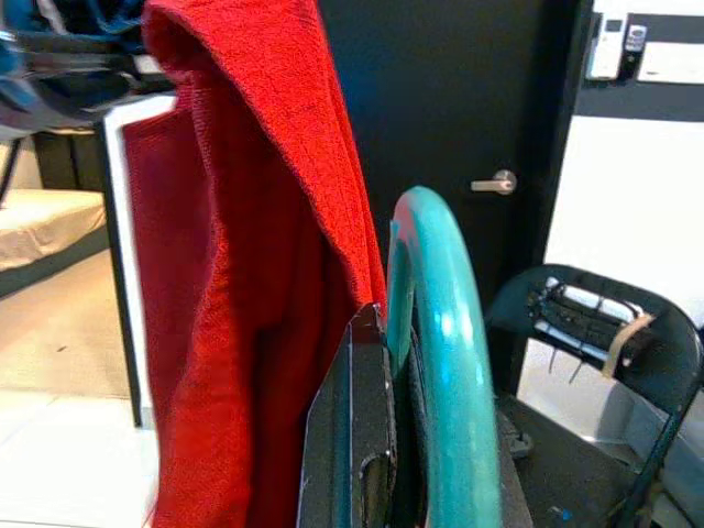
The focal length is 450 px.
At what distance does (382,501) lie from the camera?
0.202 ft

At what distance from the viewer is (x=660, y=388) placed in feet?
2.546

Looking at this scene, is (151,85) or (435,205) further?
(151,85)

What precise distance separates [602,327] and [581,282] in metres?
0.107

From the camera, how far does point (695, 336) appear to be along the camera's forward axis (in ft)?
2.517

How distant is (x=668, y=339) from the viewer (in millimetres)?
784

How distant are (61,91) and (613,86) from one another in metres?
1.150

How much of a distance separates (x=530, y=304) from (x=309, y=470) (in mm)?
945

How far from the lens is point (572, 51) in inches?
38.96

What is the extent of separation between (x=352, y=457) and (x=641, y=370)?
92.6 cm

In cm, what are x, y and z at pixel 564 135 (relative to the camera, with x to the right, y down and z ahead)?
(50.6, -28.9, 104.9)

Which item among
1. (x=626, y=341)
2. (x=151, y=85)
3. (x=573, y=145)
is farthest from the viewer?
(x=573, y=145)

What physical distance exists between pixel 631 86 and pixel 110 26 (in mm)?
1155

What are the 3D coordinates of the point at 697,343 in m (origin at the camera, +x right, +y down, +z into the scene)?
(0.596, 0.150, 0.759)

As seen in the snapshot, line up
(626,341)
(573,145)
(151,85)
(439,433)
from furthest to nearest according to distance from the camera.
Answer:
(573,145) → (626,341) → (151,85) → (439,433)

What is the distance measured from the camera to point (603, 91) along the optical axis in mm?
1024

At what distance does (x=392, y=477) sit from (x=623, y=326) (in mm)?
891

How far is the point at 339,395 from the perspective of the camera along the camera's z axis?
7.3 centimetres

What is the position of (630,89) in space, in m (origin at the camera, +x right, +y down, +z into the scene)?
(0.644, -0.387, 1.018)

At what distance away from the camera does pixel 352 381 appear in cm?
7.3

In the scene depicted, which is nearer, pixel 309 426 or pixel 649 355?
pixel 309 426

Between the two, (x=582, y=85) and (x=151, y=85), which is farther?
(x=582, y=85)

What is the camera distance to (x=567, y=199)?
3.634 feet
